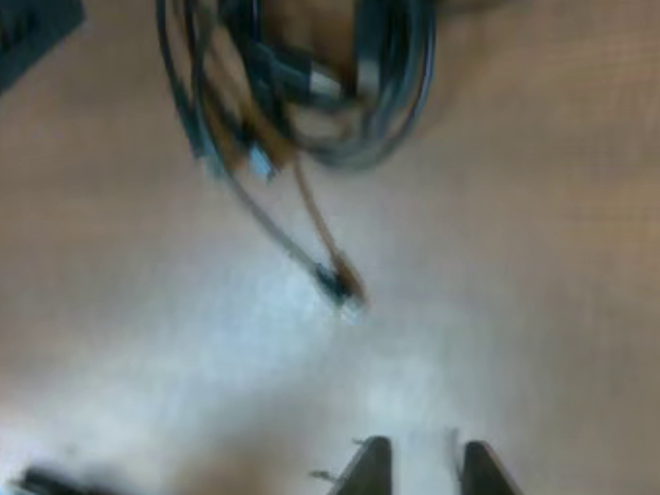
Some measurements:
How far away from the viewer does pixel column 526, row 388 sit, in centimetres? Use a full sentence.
The z-distance from the camera to pixel column 526, row 388 is 24.8 centimetres.
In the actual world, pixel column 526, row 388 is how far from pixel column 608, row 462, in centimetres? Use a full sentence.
In the real scene, pixel column 526, row 388 and pixel column 608, row 462 are separated by 4.2 centimetres, point to point.
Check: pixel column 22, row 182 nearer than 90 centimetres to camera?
Yes.
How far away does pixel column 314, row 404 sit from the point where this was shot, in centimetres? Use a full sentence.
Pixel column 314, row 404 lies at roughly 34.0 centimetres from the camera.
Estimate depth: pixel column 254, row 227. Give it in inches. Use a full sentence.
Measured from the camera, pixel column 254, row 227 is 12.5 inches away.
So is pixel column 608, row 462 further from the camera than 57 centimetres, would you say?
No.
